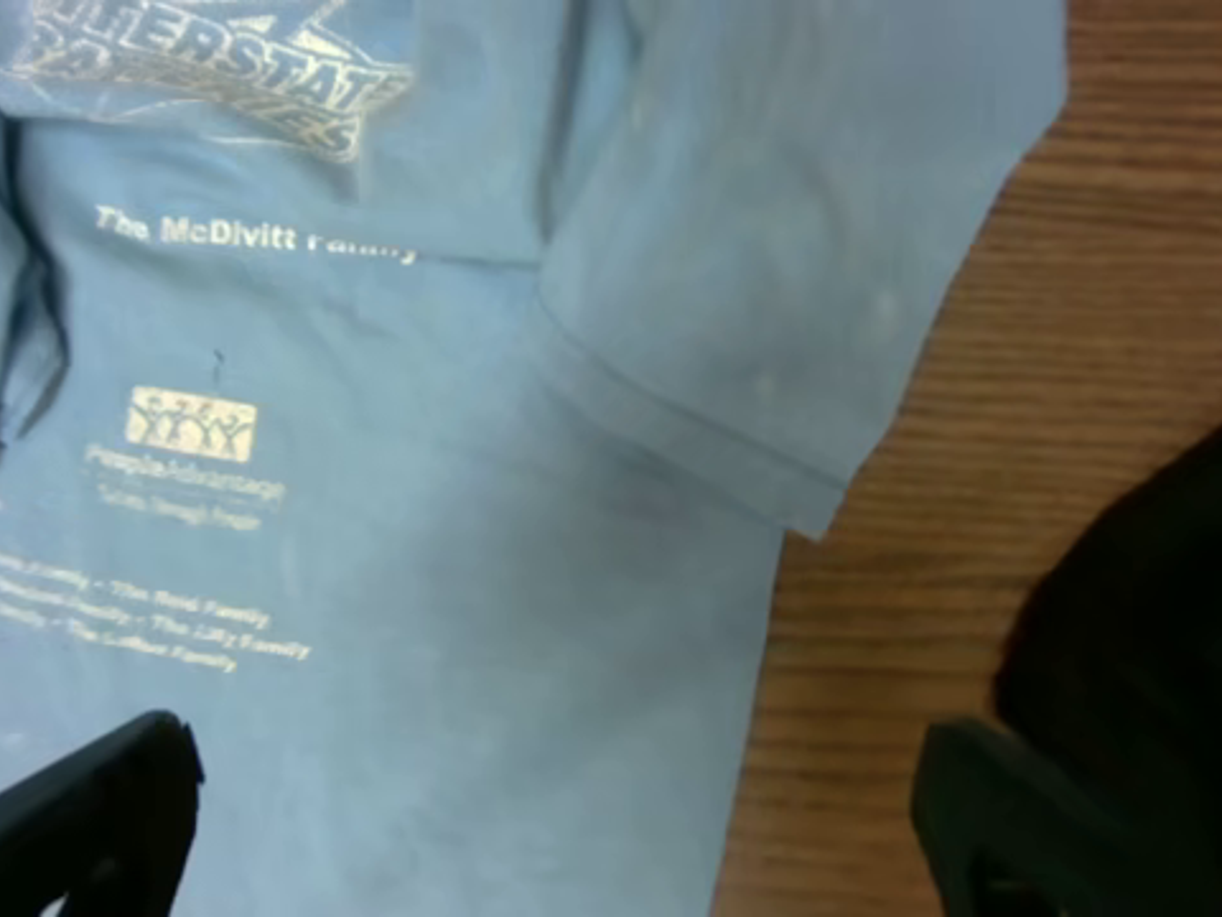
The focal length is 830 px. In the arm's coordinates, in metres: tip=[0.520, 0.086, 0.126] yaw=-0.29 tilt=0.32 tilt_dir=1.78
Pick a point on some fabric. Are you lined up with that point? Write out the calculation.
Fabric: pixel (344, 360)
Spot straight below the gripper: (634, 511)
Gap right in the image ~ -0.083 m
Gap up in the image ~ 0.041 m
Image right, in the arm's axes = (cos(yaw), sin(yaw)) = (cos(-0.29), sin(-0.29)) = (0.958, -0.286)
Image up, in the arm's axes = (-sin(yaw), cos(yaw)) = (0.286, 0.958)
Move = gap right * image right + gap up * image up = -0.083 * (0.958, -0.286) + 0.041 * (0.286, 0.958) = (-0.068, 0.063) m
Goal = tip + move = (0.520, 0.086) + (-0.068, 0.063) = (0.452, 0.149) m
Distance to move = sqrt((-0.068)**2 + 0.063**2) = 0.093 m
Lined up (within 0.02 m)? 0.093 >= 0.02, so no
